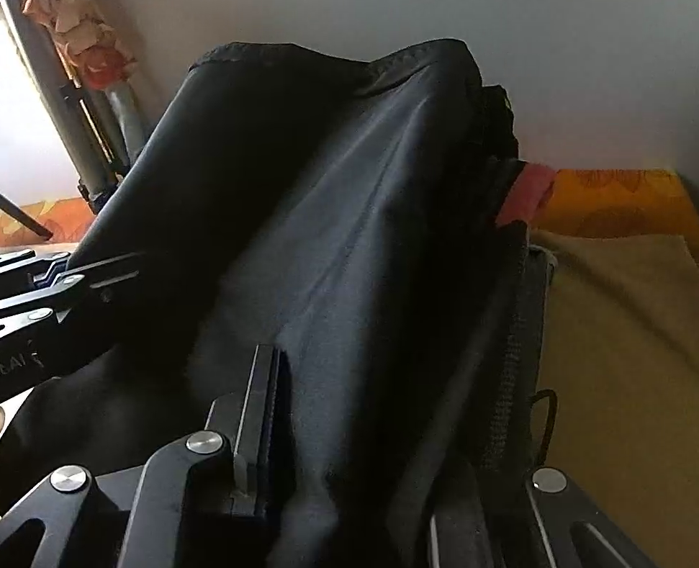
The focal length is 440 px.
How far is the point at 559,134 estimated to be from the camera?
13.26 inches

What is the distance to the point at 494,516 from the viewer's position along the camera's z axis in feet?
0.240

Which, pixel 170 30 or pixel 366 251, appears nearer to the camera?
pixel 366 251

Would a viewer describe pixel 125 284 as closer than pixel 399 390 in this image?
No

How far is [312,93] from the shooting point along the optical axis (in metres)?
0.178

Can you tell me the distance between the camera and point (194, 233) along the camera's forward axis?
0.546 ft

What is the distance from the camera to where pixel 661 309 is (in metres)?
0.254

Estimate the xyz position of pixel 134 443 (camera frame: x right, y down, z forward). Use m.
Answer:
(-0.071, 0.057, 0.134)

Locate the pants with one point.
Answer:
[333,204]

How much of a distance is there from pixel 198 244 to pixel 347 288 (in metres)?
0.083

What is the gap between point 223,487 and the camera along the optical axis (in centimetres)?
7.7

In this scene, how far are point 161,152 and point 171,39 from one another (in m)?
0.210

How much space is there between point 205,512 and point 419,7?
320mm

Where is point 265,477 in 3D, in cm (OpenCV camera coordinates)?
(-1.5, 3.8, 8.0)

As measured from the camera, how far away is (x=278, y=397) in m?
0.103

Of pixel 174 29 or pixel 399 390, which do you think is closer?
pixel 399 390

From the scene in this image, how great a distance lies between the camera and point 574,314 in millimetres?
275

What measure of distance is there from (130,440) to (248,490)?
0.082 meters

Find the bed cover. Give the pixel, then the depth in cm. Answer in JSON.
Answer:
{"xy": [643, 355], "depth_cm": 24.1}
